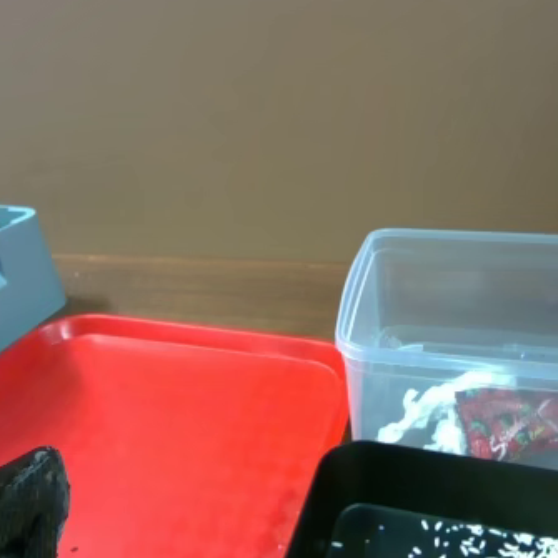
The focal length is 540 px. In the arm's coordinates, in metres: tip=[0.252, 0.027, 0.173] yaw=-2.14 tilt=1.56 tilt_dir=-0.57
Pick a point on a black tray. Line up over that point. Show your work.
Black tray: at (515, 497)
Spot straight below the gripper: below the image
Error right in the image ~ 0.100 m
Error up in the image ~ 0.145 m
Image right, in the arm's axes = (cos(yaw), sin(yaw)) = (cos(-2.14), sin(-2.14)) = (-0.539, -0.842)
Image up, in the arm's axes = (-sin(yaw), cos(yaw)) = (0.842, -0.539)
Move = error right * image right + error up * image up = 0.100 * (-0.539, -0.842) + 0.145 * (0.842, -0.539) = (0.068, -0.162) m
Goal = tip + move = (0.252, 0.027) + (0.068, -0.162) = (0.320, -0.135) m
Length of the move = sqrt(0.068**2 + (-0.162)**2) = 0.176 m
Lined up before moving (within 0.02 m)? 0.176 >= 0.02, so no
